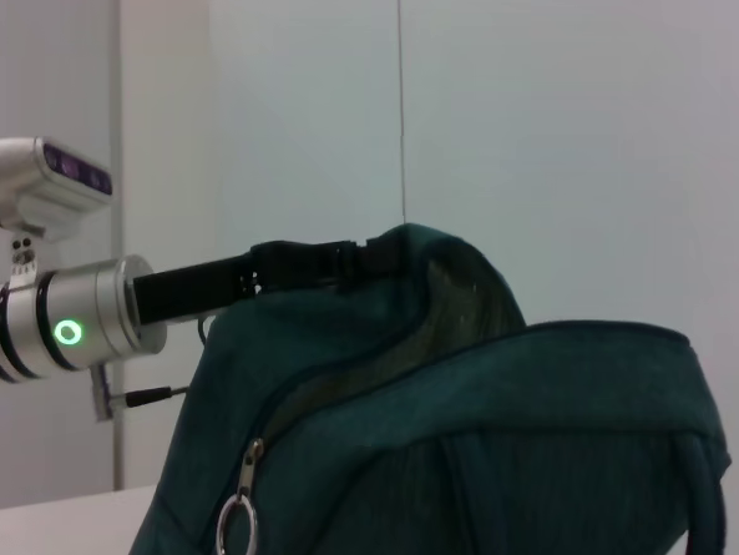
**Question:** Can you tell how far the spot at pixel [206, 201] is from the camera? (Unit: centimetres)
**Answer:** 110.5 centimetres

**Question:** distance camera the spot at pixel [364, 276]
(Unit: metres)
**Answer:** 0.381 metres

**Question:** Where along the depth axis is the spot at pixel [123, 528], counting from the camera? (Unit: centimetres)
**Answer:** 62.4 centimetres

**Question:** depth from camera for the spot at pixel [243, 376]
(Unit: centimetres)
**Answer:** 35.4 centimetres

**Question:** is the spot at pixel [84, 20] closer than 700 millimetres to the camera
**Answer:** No

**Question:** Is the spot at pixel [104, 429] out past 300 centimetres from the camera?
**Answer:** No

